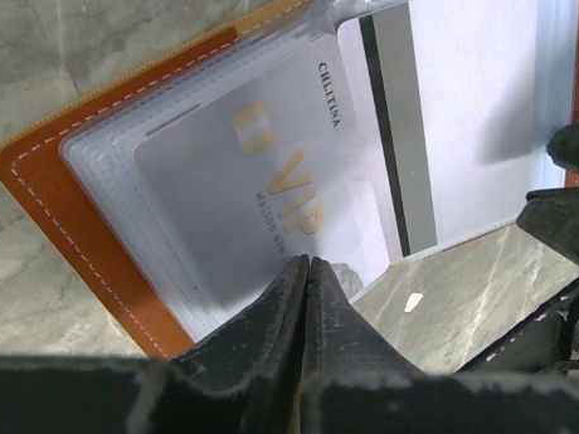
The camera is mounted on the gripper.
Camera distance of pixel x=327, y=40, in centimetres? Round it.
Approximately 12 cm.
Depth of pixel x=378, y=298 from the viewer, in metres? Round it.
Approximately 0.21 m.
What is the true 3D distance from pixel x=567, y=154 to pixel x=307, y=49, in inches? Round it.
Approximately 4 in.
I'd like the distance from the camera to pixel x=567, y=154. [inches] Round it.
Approximately 6 in.
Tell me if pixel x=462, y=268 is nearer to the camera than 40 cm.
Yes.
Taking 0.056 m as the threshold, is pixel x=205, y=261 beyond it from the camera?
Yes.
